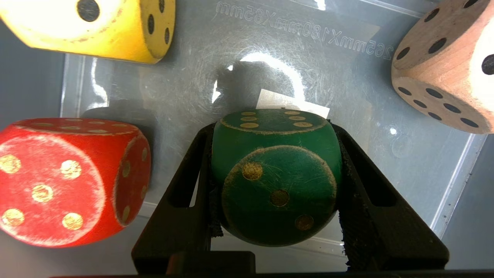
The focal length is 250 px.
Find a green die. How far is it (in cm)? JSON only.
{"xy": [276, 157], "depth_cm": 7.6}
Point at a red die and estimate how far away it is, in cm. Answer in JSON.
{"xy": [76, 160], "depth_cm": 9.5}
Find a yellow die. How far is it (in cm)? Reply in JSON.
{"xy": [117, 29], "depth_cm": 8.6}
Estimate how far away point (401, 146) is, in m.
0.15
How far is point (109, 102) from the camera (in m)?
0.14
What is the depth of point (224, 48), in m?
0.13
